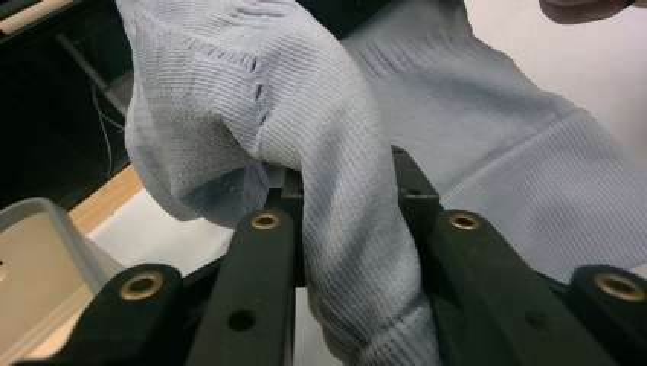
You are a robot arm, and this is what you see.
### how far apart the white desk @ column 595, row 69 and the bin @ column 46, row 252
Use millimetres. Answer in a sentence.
The straight-line distance between the white desk @ column 595, row 69 and the bin @ column 46, row 252 is 465mm.

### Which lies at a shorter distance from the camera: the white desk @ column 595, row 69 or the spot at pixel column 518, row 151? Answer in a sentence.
Between the white desk @ column 595, row 69 and the spot at pixel column 518, row 151, the one closer to the camera is the spot at pixel column 518, row 151.

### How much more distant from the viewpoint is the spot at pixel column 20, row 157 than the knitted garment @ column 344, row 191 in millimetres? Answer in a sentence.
The camera's distance to the spot at pixel column 20, row 157 is greater than its distance to the knitted garment @ column 344, row 191 by 1260mm.

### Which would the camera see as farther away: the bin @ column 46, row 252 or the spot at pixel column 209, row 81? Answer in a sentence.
Comparing the bin @ column 46, row 252 with the spot at pixel column 209, row 81, the object at greater depth is the bin @ column 46, row 252.

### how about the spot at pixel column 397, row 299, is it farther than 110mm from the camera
No.

